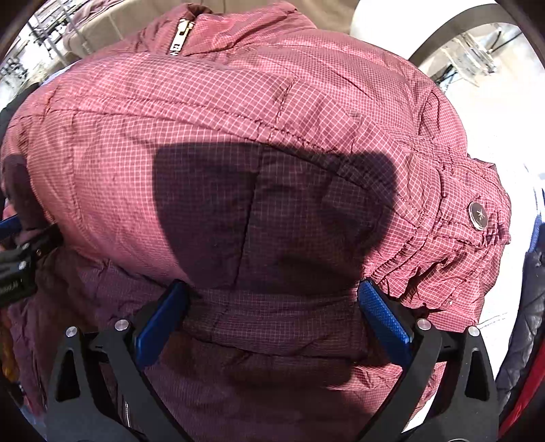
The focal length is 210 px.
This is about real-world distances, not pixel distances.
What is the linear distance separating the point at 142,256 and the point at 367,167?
0.377ft

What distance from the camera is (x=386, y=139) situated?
7.3cm

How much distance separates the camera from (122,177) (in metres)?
0.07

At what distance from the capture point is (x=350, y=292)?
110mm

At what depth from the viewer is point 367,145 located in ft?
0.24

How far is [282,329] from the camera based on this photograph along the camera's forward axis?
9.9 cm

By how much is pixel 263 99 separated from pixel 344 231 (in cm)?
6.1

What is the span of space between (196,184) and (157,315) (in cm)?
5.7

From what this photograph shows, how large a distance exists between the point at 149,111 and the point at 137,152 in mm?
17

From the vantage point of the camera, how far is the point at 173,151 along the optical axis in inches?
2.66

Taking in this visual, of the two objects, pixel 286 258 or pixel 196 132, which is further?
pixel 286 258

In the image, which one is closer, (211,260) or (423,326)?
(423,326)

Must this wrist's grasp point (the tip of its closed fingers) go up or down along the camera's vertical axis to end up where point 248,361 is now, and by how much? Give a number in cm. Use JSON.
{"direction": "down", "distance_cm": 3.8}

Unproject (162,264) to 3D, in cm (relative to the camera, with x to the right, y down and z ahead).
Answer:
(-5.7, 2.1, 9.7)

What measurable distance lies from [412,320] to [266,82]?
111 millimetres

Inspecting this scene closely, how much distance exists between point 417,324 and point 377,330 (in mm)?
24

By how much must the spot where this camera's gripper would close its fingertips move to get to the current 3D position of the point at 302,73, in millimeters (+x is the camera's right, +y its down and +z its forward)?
(22, -151, 2)

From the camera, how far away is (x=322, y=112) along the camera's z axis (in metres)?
0.07

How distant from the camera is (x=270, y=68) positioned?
13.1cm

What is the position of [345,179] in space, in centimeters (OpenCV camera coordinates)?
(2.7, -1.6, 7.4)

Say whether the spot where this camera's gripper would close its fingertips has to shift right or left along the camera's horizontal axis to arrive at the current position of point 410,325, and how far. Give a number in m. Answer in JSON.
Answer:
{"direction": "right", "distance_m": 0.056}

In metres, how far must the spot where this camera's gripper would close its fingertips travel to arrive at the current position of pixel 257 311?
0.03

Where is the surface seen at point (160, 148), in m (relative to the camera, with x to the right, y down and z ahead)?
(-0.042, -0.028, 0.067)

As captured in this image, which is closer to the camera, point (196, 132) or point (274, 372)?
point (196, 132)

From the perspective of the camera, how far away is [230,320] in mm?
101
